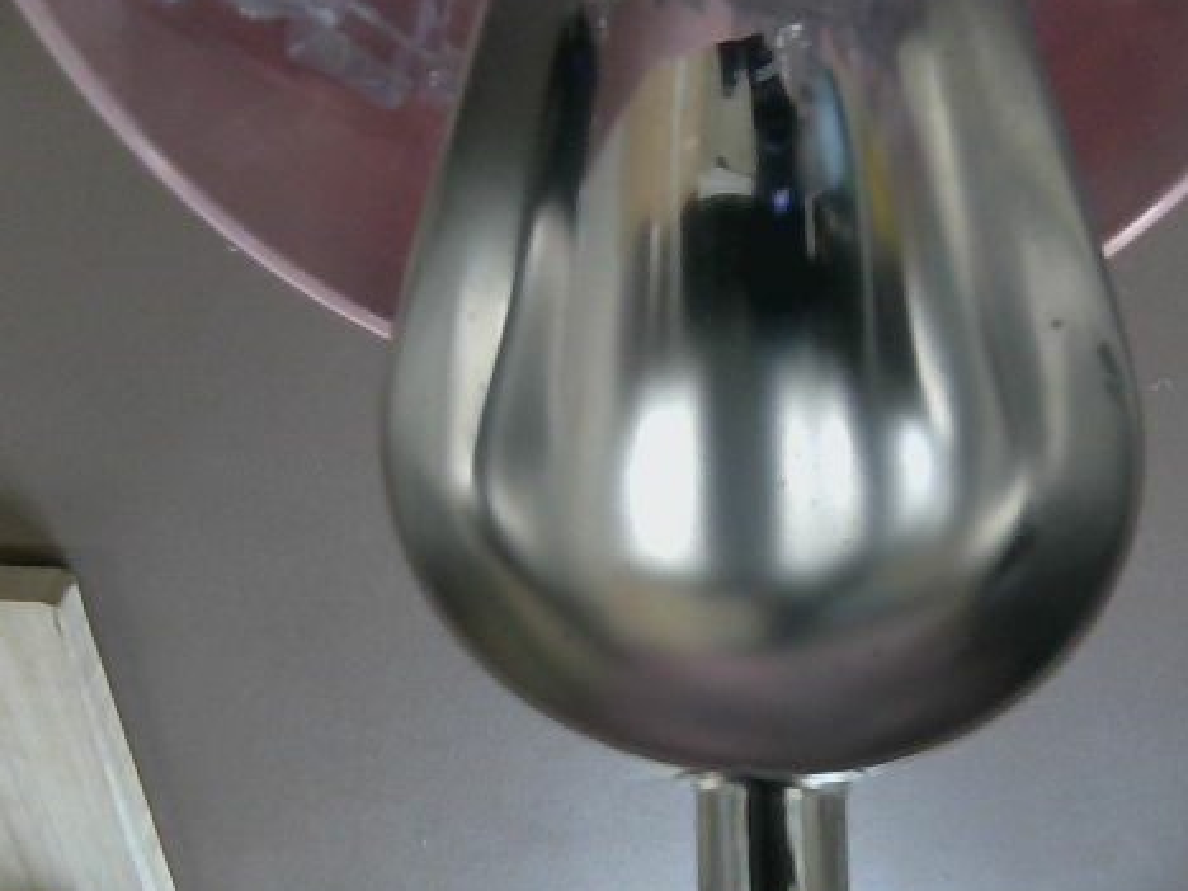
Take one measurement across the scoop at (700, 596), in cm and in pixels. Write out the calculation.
Real span ~ 7.2 cm
Endpoints: (435, 596), (1100, 596)
Apparent span = 1100 - 435 = 665 px
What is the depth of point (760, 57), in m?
0.113
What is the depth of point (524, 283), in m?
0.118
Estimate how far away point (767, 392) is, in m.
0.110
